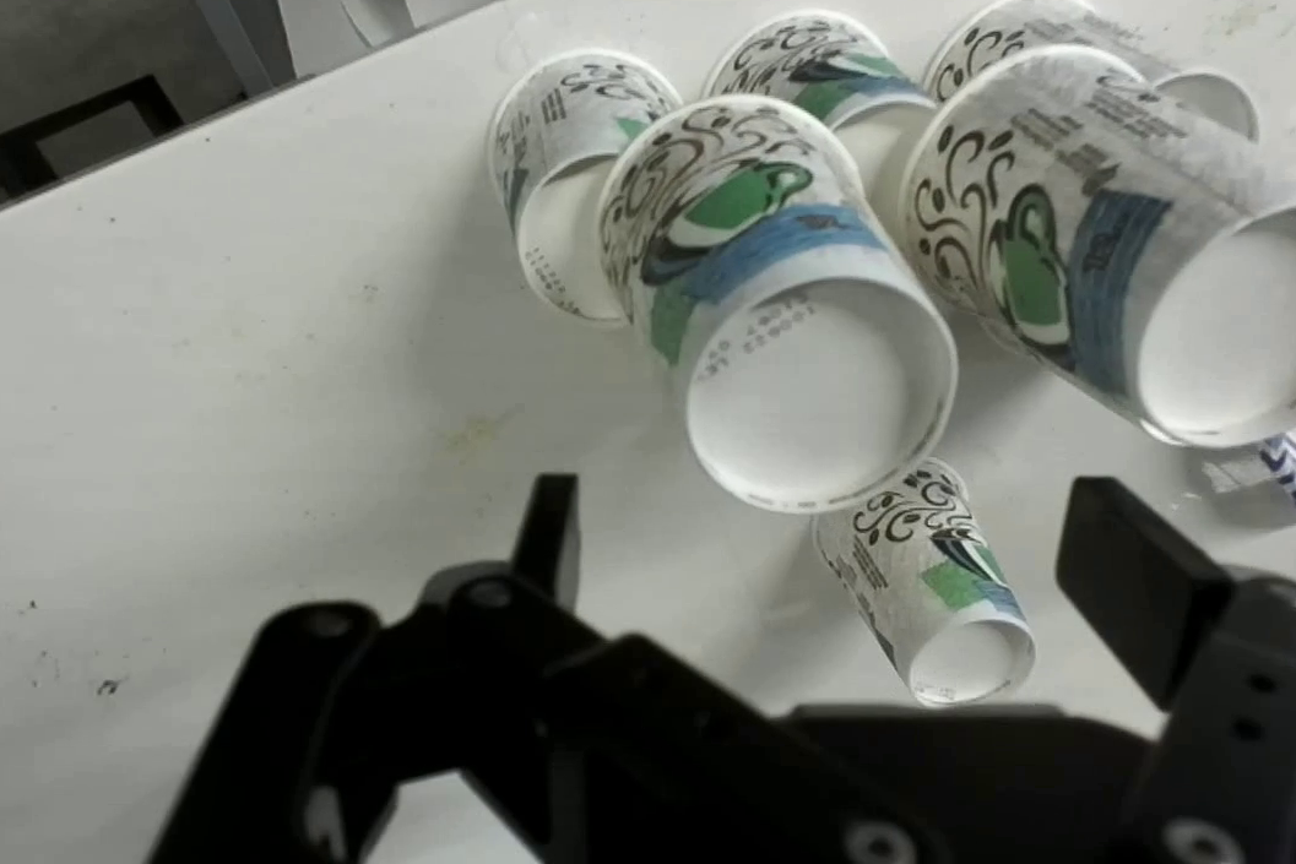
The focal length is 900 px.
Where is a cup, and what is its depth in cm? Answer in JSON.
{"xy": [786, 320], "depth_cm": 19.2}
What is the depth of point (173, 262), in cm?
38.4
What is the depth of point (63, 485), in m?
0.43
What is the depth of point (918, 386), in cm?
20.2
